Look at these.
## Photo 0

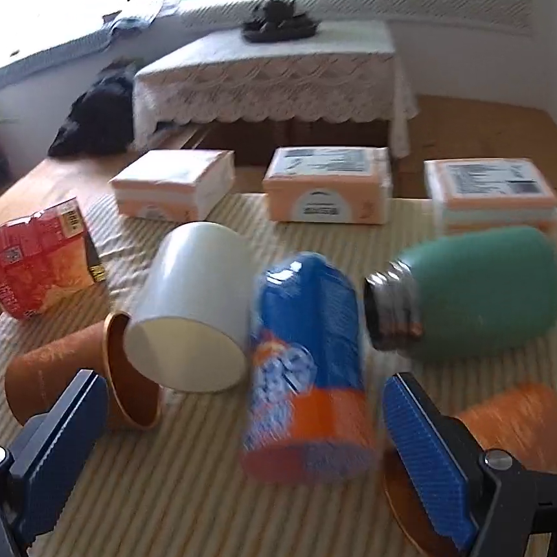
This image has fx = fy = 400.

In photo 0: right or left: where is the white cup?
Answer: Left.
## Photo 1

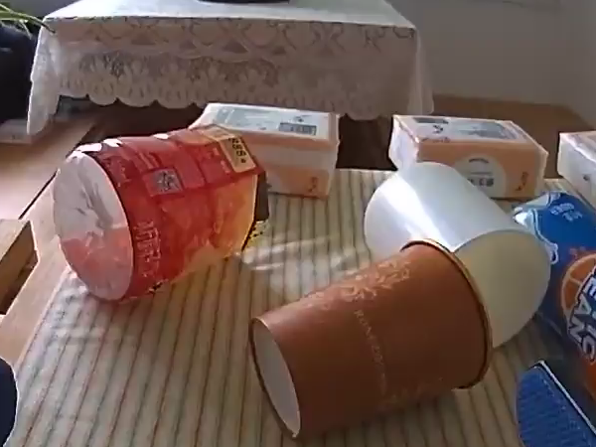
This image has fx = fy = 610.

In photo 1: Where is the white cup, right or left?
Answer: Right.
